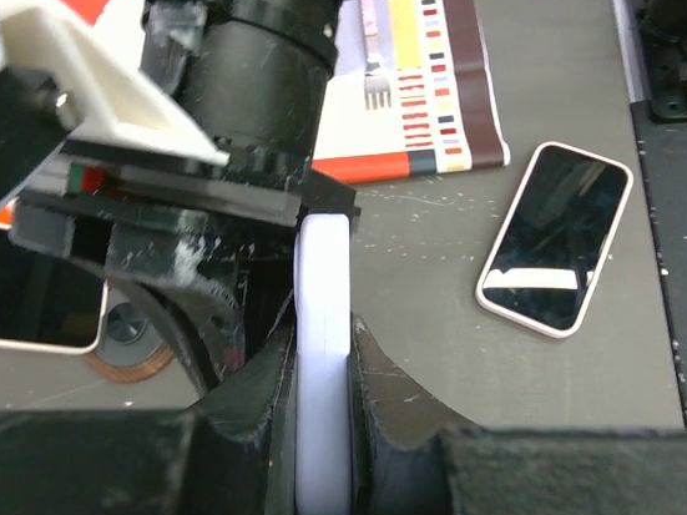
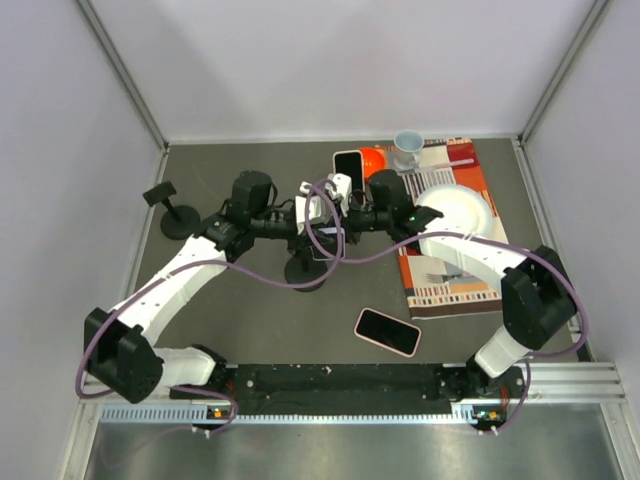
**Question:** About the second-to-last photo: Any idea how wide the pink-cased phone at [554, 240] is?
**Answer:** The true width of the pink-cased phone at [554, 240] is 7.7 centimetres.

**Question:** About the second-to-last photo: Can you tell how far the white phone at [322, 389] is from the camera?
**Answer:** The depth of the white phone at [322, 389] is 10.5 centimetres.

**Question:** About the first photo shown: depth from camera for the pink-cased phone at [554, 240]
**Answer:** By my estimate, the pink-cased phone at [554, 240] is 36.8 centimetres from the camera.

